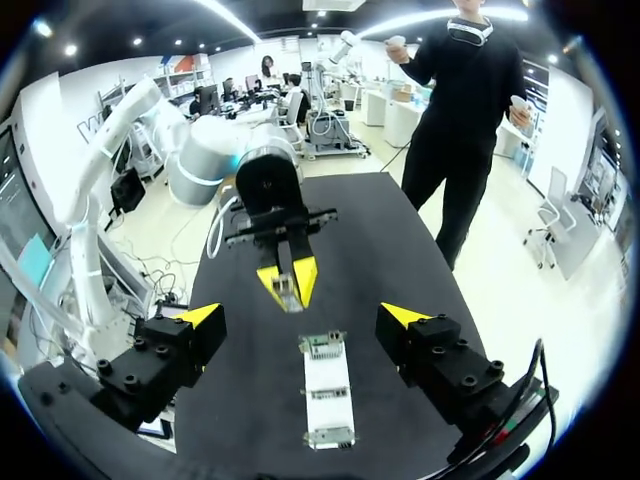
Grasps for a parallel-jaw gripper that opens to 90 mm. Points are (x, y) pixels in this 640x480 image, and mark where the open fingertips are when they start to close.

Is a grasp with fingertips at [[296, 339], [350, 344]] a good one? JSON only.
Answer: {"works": true}

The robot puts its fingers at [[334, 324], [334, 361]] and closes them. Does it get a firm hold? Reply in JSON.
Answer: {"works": true}

